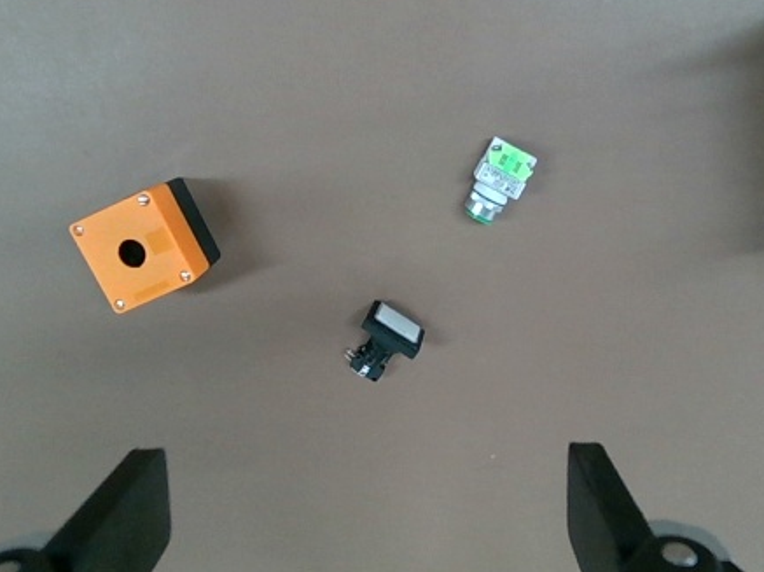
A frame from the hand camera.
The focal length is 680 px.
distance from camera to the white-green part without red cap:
51.8 cm
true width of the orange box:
8.9 cm
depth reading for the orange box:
50.4 cm
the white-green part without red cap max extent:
6.4 cm
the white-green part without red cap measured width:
3.9 cm
